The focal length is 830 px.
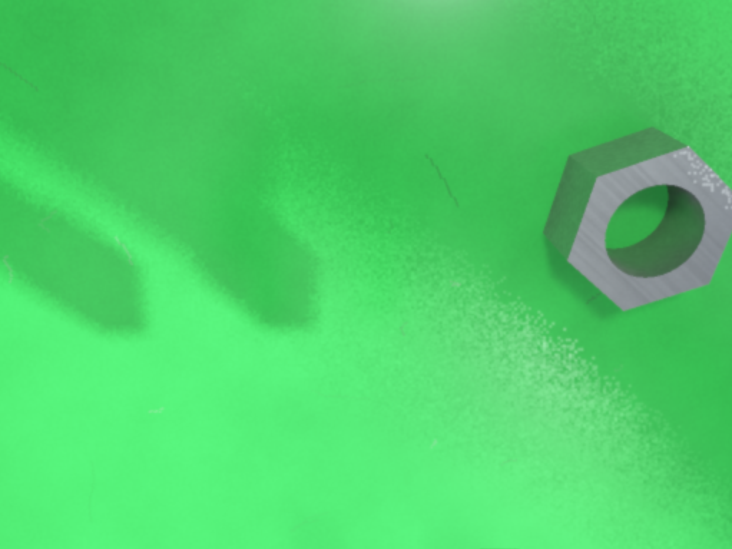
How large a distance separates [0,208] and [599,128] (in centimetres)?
13.3

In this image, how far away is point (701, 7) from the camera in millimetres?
181

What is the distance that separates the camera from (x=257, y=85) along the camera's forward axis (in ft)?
0.57

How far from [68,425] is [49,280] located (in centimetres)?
4.0

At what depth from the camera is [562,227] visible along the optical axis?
0.19 metres

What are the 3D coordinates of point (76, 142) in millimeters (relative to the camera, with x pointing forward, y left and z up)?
(175, 63, 29)

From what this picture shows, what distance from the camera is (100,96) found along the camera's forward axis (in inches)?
6.75

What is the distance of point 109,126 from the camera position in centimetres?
17.4

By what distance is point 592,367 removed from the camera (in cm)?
21.3

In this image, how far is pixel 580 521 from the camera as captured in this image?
233 mm

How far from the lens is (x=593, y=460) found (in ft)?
0.74

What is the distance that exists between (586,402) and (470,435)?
30mm

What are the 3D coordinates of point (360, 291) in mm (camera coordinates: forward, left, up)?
(197, 2, -4)
